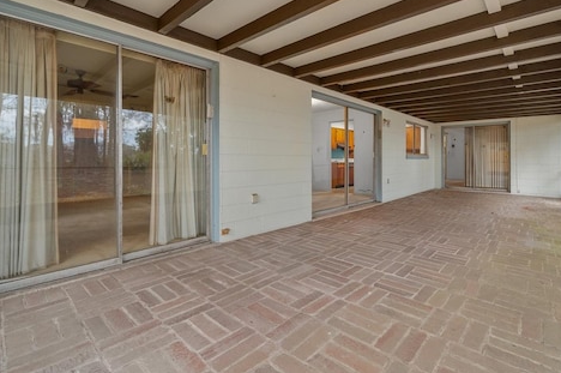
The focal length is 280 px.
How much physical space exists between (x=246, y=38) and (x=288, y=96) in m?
1.41

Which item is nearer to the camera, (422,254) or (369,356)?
(369,356)

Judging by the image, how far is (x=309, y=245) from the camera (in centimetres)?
336

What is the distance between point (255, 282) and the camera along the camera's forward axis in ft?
7.87

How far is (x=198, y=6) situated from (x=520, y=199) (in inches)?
324

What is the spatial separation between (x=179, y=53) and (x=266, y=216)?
2.30 metres

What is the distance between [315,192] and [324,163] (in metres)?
0.98

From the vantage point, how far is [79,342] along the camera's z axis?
1746 mm

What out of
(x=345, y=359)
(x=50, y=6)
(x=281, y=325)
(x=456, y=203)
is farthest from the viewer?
(x=456, y=203)

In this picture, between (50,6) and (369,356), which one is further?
(50,6)

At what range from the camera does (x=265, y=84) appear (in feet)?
12.7

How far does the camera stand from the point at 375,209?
18.4 feet

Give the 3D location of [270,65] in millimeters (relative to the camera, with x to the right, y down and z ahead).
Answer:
(-114, -1688, 3763)

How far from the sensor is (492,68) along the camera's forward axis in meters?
3.60

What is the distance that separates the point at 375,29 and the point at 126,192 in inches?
118

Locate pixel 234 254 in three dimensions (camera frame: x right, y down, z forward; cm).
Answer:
(-47, 72, 311)

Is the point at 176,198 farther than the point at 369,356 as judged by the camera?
Yes

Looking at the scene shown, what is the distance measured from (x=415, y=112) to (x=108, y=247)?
24.1ft

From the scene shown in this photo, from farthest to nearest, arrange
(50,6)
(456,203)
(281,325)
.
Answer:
(456,203) → (50,6) → (281,325)

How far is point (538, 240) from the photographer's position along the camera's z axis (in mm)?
3253

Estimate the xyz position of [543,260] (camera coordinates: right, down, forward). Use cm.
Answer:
(267, 74, 260)

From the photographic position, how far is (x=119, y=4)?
2625 millimetres

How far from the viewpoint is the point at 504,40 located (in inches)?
109
